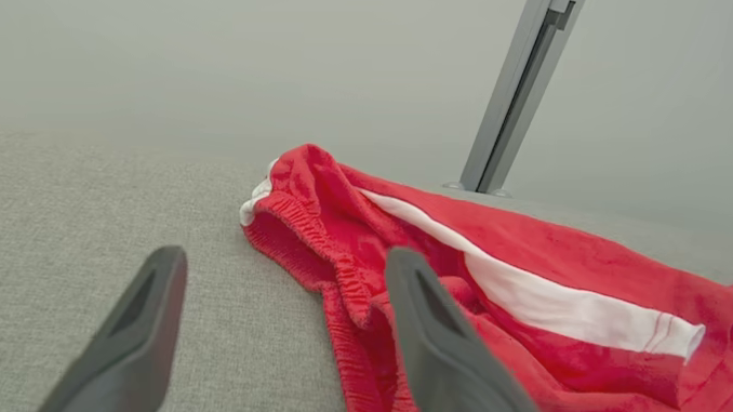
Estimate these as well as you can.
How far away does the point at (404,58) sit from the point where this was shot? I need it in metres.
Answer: 0.696 metres.
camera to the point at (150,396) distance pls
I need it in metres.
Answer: 0.077 metres.
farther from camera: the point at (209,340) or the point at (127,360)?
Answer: The point at (209,340).
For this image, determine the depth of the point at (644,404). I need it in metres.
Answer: 0.222 metres.
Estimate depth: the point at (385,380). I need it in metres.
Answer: 0.225 metres.
